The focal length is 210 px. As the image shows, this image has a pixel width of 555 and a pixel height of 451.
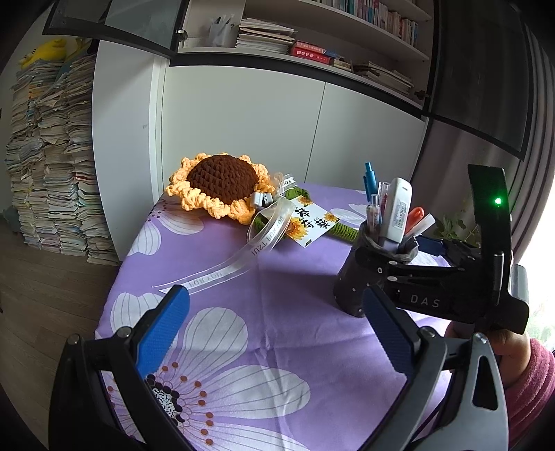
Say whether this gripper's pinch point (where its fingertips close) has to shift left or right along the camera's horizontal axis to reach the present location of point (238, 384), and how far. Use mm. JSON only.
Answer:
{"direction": "left", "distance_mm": 34}

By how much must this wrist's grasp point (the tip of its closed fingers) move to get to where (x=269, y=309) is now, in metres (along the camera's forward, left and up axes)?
(0.089, 0.010, -0.055)

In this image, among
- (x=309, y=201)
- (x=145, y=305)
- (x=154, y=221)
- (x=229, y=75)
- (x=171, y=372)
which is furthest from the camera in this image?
(x=229, y=75)

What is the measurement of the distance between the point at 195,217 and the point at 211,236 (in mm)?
60

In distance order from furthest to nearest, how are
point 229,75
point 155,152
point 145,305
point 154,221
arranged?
point 155,152 → point 229,75 → point 154,221 → point 145,305

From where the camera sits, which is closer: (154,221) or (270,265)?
(270,265)

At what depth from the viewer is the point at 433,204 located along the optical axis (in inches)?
30.86

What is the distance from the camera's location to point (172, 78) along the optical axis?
18.79 inches

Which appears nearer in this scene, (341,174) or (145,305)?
(145,305)

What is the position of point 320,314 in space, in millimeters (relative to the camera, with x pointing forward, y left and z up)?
(223, -47, -99)

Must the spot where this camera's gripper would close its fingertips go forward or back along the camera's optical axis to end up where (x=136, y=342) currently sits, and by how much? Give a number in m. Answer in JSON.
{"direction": "back", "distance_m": 0.071}

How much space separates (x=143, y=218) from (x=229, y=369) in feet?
2.262

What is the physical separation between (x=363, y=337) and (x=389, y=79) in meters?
1.003

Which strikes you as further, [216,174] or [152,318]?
[216,174]

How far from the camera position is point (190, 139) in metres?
0.608

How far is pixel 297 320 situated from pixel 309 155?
626mm

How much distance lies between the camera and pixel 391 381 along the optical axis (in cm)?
15.3

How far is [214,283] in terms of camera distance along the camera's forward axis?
23.6 centimetres

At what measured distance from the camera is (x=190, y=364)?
0.488 feet

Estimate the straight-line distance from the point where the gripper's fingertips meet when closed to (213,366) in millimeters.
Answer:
108

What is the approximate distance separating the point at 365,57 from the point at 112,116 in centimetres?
114.6

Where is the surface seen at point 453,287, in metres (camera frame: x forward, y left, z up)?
(0.098, -0.111, -0.039)

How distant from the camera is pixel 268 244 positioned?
269 mm

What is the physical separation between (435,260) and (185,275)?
0.454m

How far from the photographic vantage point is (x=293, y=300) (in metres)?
0.236

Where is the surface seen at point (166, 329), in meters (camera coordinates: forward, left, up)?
(0.080, 0.052, -0.047)

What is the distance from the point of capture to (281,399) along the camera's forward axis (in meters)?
0.137
